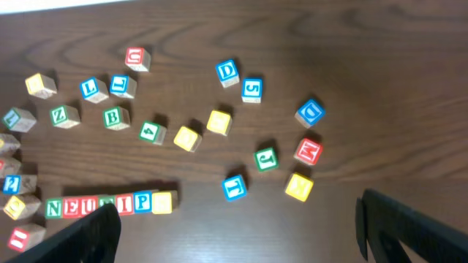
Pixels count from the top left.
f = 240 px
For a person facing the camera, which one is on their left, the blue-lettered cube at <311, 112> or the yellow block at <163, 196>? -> the blue-lettered cube
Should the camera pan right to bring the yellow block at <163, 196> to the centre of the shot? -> no
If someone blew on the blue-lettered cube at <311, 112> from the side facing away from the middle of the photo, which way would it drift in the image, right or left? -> left
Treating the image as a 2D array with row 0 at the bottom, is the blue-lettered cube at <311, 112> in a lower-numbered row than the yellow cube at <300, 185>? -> no
